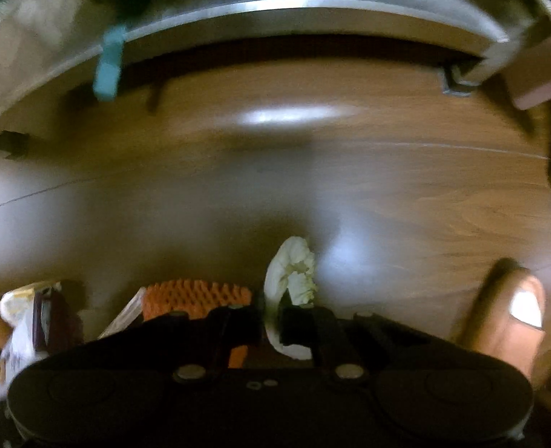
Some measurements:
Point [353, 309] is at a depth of twenty-one centimetres.
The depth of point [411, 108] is twenty centimetres.
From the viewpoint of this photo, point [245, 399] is five centimetres away.
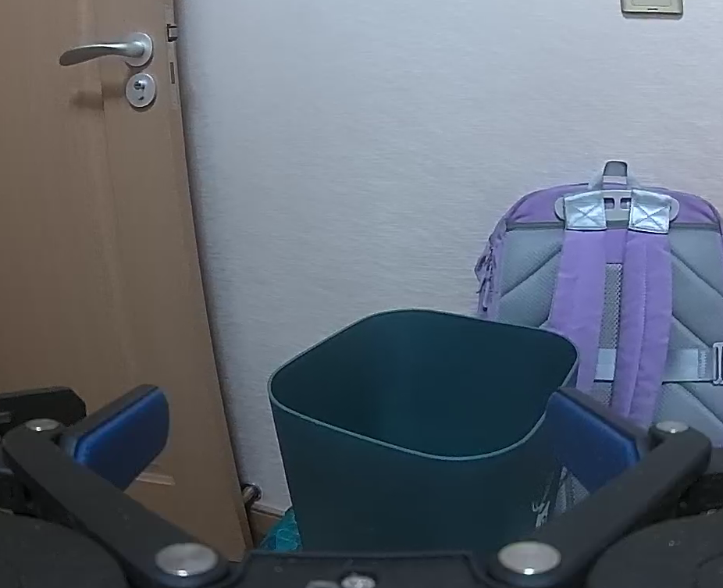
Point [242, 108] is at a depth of eighty-six centimetres.
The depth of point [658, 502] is seven centimetres.
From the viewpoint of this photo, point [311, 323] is ninety-five centimetres away.
